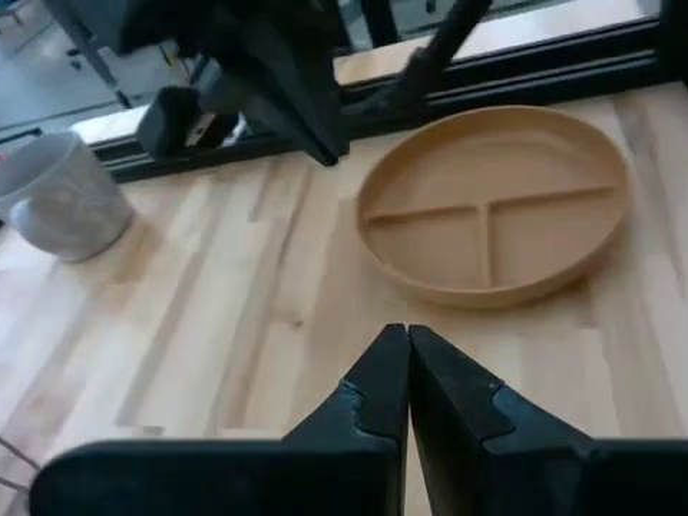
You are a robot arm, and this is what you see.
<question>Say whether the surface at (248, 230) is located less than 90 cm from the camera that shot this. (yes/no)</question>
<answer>yes</answer>
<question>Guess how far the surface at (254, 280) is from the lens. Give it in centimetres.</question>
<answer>36.1 cm</answer>
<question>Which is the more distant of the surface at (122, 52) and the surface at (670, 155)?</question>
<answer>the surface at (670, 155)</answer>
